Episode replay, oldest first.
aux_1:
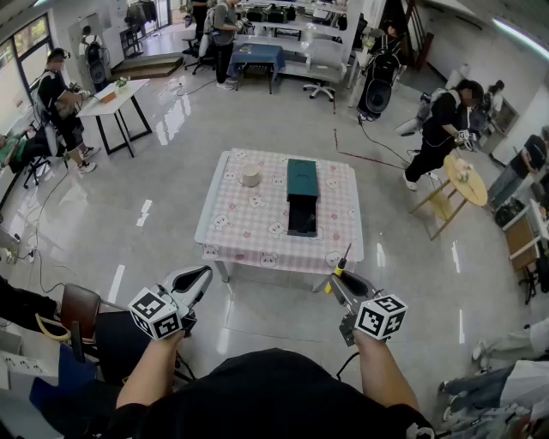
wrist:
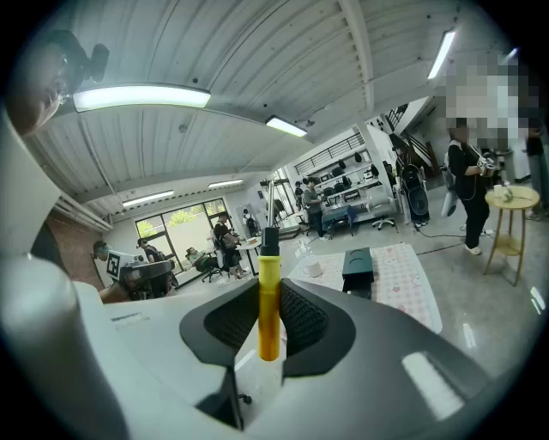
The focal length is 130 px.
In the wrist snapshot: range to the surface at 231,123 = 1.90 m
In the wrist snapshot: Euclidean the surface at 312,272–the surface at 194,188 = 4.79 m
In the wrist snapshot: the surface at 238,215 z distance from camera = 5.42 m
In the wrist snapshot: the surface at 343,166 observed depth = 2.90 m
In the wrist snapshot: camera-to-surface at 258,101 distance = 1.59 m
